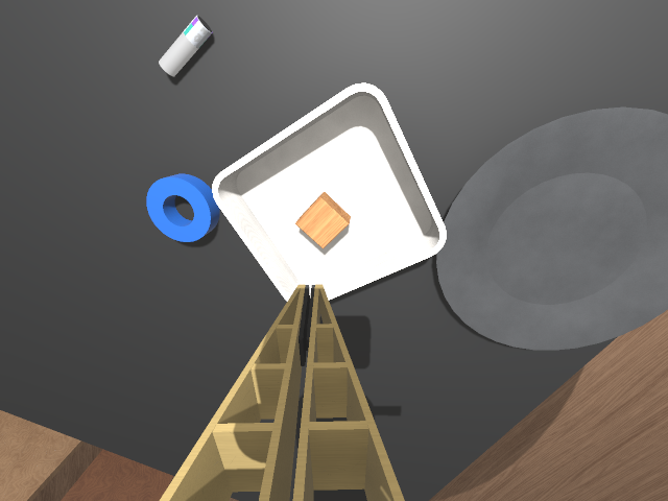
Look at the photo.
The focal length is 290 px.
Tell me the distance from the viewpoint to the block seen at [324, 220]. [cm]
26.3 centimetres.
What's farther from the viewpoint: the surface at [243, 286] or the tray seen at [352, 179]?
The surface at [243, 286].
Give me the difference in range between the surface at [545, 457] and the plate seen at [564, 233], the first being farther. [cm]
101.5 centimetres.
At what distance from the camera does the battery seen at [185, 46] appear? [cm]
23.2 centimetres.
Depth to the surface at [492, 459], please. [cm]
132.7 centimetres.
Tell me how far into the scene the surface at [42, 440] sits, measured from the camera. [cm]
90.8 centimetres.
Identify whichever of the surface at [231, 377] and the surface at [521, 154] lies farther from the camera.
The surface at [231, 377].
